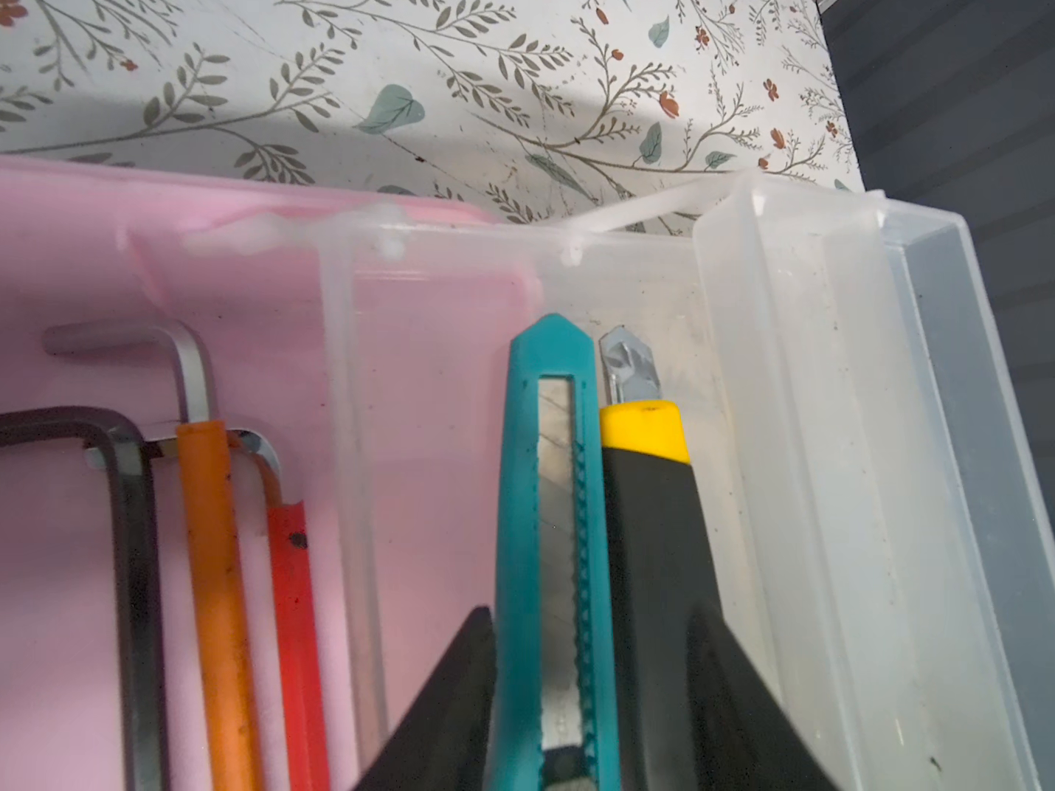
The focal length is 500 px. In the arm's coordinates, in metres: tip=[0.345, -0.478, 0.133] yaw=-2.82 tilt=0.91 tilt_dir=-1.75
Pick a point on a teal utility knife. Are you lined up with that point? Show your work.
Teal utility knife: at (533, 755)
Where the gripper would land if it went straight down: (526, 614)
Gap right in the image ≈ 0.003 m
Gap up in the image ≈ -0.026 m
Image right, in the arm's axes = (cos(yaw), sin(yaw)) = (cos(-2.82), sin(-2.82)) = (-0.949, -0.316)
Image up, in the arm's axes = (-sin(yaw), cos(yaw)) = (0.316, -0.949)
Move = gap right × image right + gap up × image up = 0.003 × (-0.949, -0.316) + (-0.026) × (0.316, -0.949) = (-0.011, 0.024) m
Goal = tip + move = (0.345, -0.478) + (-0.011, 0.024) = (0.334, -0.454) m
Length of the move = √((-0.011)² + 0.024²) = 0.026 m
Lined up (within 0.02 m)? 0.026 ≥ 0.02, so no
